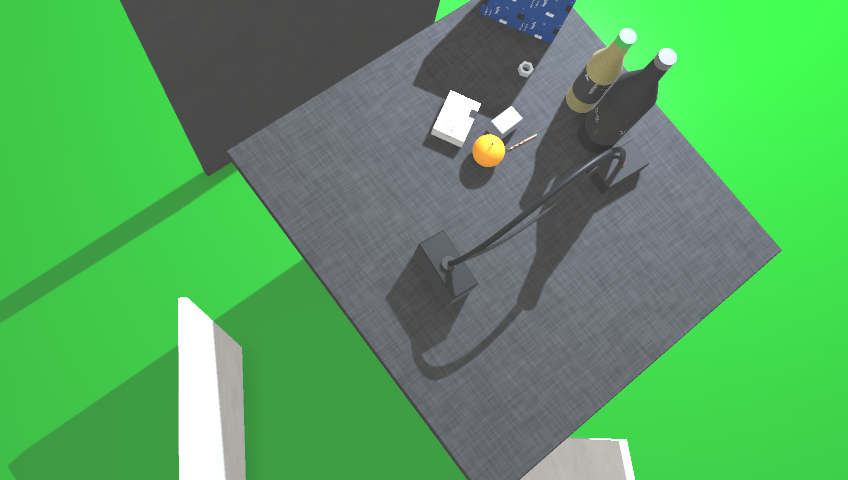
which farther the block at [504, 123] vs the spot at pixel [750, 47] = the spot at pixel [750, 47]
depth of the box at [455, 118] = 4.2 feet
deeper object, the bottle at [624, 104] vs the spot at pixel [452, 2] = the spot at pixel [452, 2]
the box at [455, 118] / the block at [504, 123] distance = 0.3 feet
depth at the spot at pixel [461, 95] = 4.3 feet
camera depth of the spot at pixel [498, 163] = 4.2 feet
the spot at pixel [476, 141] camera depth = 4.2 feet
